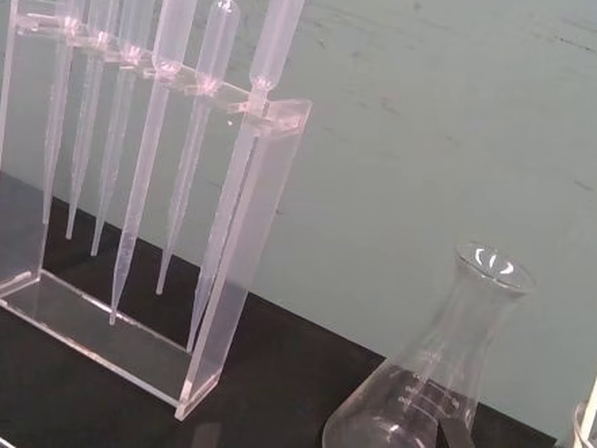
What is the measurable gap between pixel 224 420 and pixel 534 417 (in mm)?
504

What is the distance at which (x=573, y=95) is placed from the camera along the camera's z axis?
0.565 m

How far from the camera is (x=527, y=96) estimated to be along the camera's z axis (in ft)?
1.903

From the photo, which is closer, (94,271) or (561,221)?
(94,271)

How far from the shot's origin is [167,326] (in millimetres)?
377

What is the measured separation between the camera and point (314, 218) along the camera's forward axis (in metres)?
0.695

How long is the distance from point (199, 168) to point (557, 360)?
51.6 centimetres

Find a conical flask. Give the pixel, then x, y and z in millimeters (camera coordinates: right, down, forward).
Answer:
(393,445), at (50, 118, 277)

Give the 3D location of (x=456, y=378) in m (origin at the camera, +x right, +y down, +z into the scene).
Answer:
(0.080, 0.078, 0.265)

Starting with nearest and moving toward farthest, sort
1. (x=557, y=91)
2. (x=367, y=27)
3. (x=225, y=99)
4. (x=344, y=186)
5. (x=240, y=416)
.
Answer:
1. (x=225, y=99)
2. (x=240, y=416)
3. (x=557, y=91)
4. (x=367, y=27)
5. (x=344, y=186)

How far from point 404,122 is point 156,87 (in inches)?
16.42

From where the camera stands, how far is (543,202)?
0.599 m

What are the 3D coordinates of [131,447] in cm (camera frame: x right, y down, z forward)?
(-8.8, 11.8, 27.5)

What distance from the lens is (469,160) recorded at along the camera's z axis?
61.6 cm

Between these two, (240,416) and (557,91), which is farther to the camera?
(557,91)

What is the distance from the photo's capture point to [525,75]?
1.889 feet

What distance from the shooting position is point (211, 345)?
0.295 m

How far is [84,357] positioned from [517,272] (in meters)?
0.255
